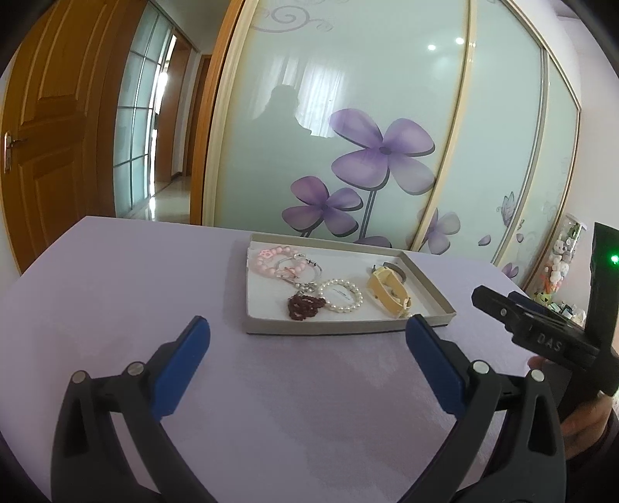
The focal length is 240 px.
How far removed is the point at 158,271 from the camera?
0.281 meters

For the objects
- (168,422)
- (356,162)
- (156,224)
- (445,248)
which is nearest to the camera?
(168,422)

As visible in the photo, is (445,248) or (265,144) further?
(445,248)

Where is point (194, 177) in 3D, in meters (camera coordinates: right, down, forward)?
(-0.354, -0.231, 0.648)

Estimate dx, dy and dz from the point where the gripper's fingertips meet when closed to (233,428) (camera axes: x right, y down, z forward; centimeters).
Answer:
(-5.9, 10.4, 1.3)

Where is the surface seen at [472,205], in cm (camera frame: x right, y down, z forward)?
(81.7, -23.5, 95.9)

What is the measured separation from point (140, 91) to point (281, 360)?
247.7cm

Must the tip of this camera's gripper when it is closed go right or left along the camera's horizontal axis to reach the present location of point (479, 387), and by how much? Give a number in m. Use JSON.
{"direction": "right", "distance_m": 0.056}

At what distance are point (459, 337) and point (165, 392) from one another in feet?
1.225

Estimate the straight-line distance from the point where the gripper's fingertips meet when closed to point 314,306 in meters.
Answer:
0.160

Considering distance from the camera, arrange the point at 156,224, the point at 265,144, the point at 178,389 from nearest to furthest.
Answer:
the point at 178,389
the point at 156,224
the point at 265,144

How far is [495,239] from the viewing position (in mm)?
1130

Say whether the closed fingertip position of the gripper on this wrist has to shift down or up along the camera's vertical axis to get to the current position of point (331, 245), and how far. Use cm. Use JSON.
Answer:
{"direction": "up", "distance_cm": 4.8}

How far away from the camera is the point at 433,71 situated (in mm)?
588

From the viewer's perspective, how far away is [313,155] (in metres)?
0.710

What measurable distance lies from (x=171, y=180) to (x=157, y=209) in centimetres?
116.0

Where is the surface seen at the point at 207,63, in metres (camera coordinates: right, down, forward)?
(-1.515, -2.832, 2.471)

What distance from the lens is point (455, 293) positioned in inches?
16.16

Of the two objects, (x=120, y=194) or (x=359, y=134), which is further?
(x=120, y=194)

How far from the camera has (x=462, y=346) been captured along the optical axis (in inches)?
10.86

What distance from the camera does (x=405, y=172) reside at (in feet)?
2.590

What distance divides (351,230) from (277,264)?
1.860ft

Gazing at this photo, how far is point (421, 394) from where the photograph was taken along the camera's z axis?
0.201 meters

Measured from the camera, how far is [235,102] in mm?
578

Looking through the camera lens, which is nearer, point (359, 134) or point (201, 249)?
point (201, 249)

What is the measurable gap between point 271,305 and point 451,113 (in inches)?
37.10

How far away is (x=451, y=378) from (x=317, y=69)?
2.561ft
